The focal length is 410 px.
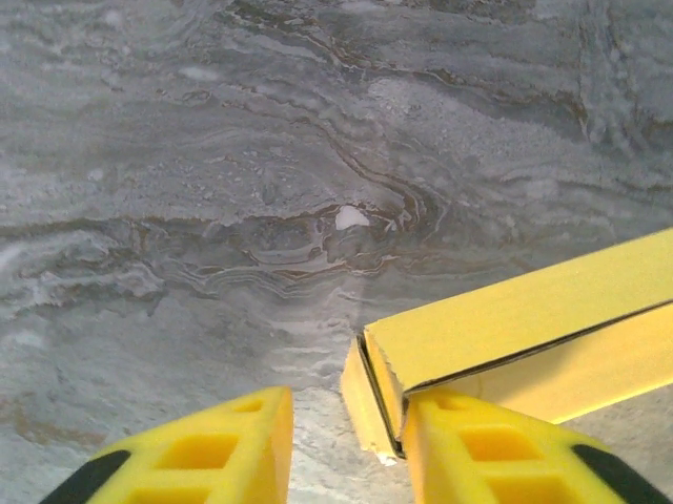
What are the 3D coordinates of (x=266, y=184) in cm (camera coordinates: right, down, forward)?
(-5.1, -4.7, 28.2)

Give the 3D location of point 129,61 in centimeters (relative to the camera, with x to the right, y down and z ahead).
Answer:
(-17.4, -15.7, 33.5)

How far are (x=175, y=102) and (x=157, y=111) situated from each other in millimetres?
15

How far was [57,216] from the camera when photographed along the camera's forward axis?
0.270 metres

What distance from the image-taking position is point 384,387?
3.50 inches

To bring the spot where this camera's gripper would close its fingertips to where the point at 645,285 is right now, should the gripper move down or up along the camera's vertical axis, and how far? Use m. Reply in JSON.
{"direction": "up", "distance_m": 0.027}

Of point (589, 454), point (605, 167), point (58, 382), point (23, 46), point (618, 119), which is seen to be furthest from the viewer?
point (23, 46)

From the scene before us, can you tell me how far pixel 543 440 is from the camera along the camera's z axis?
0.065m

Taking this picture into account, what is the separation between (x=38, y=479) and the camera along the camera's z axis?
0.204m

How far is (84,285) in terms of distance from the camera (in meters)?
0.249

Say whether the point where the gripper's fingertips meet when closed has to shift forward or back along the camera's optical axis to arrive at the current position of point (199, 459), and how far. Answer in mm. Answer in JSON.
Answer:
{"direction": "back", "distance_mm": 20}

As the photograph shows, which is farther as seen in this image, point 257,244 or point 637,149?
point 637,149

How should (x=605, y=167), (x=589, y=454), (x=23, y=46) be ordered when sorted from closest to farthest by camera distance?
1. (x=589, y=454)
2. (x=605, y=167)
3. (x=23, y=46)

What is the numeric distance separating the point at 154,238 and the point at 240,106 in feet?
0.400

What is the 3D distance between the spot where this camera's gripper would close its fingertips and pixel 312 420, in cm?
13.6

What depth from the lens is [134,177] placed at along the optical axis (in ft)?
0.931

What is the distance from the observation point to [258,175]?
0.285 meters

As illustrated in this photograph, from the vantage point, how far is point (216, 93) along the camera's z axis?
1.047 ft

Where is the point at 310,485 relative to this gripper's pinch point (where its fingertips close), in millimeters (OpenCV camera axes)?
(-17, 81, 110)

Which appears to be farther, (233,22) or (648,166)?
(233,22)

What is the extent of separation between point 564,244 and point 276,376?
19.6 centimetres

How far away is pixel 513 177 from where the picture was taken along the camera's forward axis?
0.285m

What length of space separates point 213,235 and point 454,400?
8.49 inches

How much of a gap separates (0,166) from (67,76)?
0.093 meters

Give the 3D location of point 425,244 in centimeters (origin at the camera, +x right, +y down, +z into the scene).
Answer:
(5.3, -0.5, 26.2)

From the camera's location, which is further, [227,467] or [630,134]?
[630,134]

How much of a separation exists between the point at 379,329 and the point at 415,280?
16.4cm
